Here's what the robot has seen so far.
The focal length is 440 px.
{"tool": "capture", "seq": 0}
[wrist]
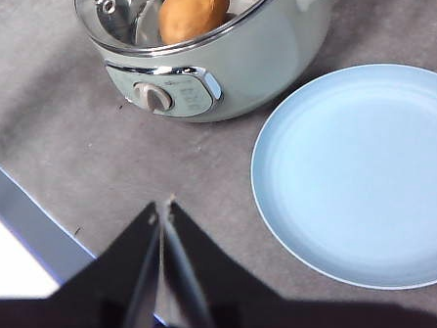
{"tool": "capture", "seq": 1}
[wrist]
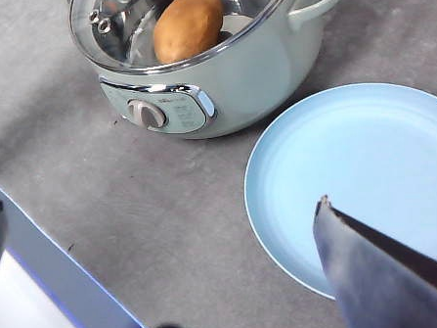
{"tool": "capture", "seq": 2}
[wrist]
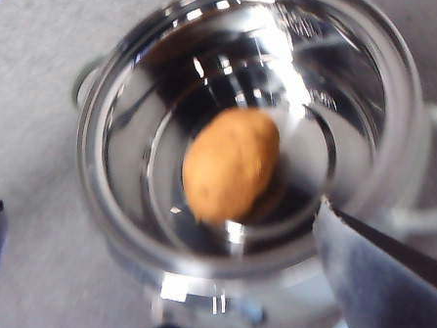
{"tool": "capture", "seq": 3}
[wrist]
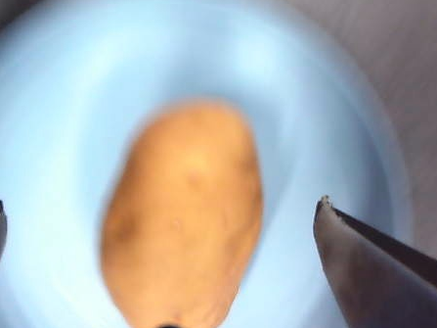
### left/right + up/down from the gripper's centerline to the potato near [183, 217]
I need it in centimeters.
right 0.8 cm and down 1.4 cm

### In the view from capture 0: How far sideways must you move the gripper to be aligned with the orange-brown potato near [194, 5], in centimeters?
right 3.2 cm

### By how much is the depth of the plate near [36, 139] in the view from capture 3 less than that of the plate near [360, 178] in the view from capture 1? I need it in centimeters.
17.4 cm

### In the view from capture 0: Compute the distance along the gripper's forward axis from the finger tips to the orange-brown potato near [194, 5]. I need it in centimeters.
33.5 cm

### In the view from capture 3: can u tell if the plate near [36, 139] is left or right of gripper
left

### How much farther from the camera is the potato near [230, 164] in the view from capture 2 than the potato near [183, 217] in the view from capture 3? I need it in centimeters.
16.0 cm

